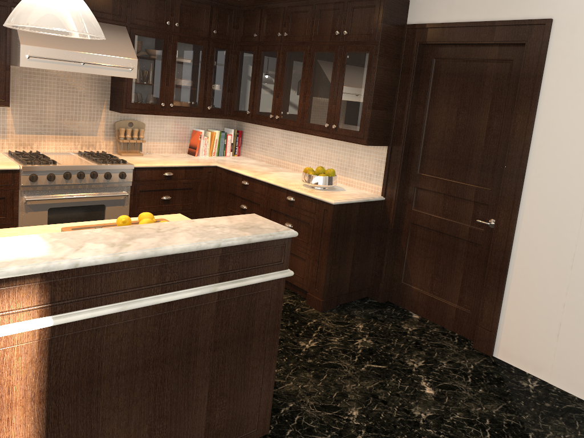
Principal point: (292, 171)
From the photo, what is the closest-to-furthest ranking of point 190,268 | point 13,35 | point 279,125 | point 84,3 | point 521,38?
point 84,3 → point 190,268 → point 521,38 → point 13,35 → point 279,125

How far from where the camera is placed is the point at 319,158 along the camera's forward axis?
4.87 metres

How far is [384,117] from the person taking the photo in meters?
4.11

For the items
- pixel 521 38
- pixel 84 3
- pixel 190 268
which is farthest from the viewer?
pixel 521 38

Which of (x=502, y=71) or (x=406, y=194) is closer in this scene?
(x=502, y=71)

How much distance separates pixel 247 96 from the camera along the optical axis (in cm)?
523

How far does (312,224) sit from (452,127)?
134 cm

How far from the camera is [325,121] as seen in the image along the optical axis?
4.38 meters

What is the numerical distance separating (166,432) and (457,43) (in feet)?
10.4

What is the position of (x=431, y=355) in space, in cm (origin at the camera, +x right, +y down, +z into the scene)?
(97, 128, 350)

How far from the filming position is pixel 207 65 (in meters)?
5.20

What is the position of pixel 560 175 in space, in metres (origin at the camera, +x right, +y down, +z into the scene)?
(1.72, 0.03, 3.22)

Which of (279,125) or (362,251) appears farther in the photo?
(279,125)

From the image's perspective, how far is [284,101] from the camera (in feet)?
15.7

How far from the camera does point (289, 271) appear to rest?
2.26 metres

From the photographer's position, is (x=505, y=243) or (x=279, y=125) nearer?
(x=505, y=243)

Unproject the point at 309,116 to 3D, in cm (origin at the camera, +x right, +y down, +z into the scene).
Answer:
(16, -49, 453)

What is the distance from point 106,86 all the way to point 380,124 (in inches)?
105

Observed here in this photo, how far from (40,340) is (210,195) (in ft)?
11.7

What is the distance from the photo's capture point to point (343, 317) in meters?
3.95

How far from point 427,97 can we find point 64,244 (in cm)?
308

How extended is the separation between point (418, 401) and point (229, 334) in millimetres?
1449

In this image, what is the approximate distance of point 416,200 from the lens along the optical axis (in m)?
4.15
